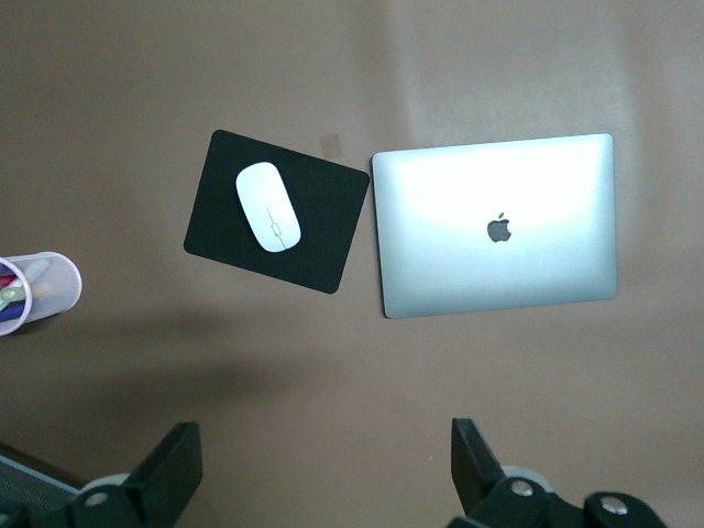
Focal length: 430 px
I need to know whether the laptop is less than 30 centimeters from the hand's fingertips. Answer: Nope
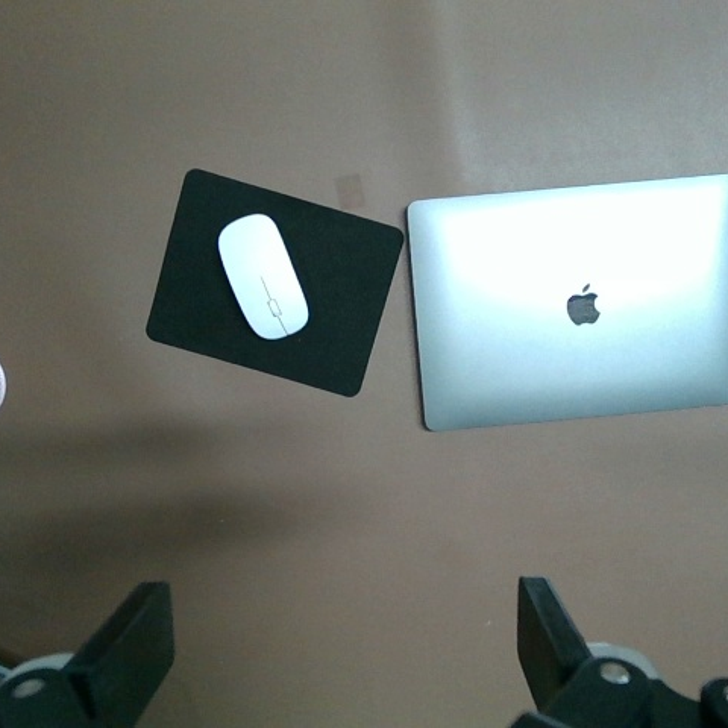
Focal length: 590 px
I need to know whether the laptop is less than 29 centimeters from the hand's fingertips. Answer: Nope
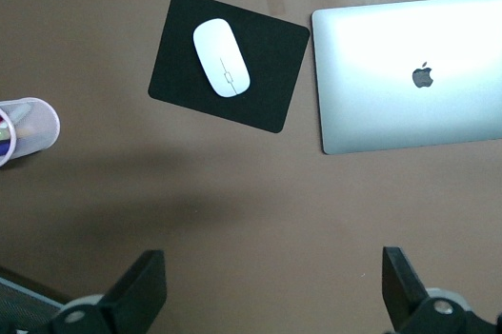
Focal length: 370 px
I need to know whether the laptop is less than 100 centimeters from the hand's fingertips. Answer: Yep
